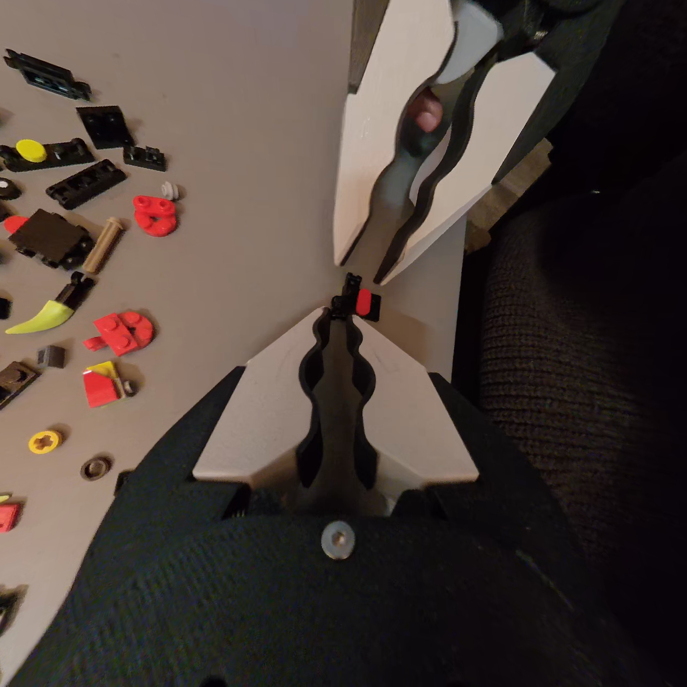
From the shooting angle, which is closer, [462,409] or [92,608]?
[92,608]

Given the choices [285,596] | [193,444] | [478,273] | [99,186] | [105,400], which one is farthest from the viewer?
[478,273]

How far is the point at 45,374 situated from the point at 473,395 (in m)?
0.21

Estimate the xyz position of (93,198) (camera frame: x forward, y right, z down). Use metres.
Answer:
(0.125, -0.108, -0.063)

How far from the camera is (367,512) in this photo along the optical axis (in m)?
0.14

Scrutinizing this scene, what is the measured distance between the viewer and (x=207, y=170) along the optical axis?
149mm

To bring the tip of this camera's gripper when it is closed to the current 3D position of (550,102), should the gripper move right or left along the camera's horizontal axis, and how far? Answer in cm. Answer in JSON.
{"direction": "right", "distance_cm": 8.1}

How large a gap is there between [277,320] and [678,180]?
0.738 ft

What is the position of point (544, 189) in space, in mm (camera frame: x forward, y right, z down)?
(287, 200, -153)

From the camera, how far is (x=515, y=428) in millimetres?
142

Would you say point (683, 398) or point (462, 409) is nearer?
point (462, 409)

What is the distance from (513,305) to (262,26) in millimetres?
238

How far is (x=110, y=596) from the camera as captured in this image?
0.153 ft

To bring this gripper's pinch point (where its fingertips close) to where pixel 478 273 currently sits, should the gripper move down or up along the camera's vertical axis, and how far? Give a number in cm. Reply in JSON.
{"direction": "up", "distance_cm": 3.9}

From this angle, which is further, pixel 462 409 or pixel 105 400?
pixel 105 400

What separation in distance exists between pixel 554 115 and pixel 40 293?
0.21 m

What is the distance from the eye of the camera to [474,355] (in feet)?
0.63

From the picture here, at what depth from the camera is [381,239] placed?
0.614 feet

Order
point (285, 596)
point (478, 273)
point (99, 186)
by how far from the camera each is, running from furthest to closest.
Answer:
point (478, 273) > point (99, 186) > point (285, 596)

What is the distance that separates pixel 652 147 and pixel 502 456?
0.29 m

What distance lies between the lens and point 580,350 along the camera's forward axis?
0.496 feet

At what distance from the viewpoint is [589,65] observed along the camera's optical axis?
10.9 centimetres

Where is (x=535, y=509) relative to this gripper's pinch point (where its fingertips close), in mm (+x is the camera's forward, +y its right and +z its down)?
(-94, 39, 48)

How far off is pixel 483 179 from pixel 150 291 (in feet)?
0.50

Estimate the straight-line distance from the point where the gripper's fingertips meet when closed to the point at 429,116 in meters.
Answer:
0.12

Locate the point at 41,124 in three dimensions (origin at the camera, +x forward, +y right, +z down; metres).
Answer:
(0.123, -0.128, -0.093)

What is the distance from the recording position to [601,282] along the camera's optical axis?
6.54 inches
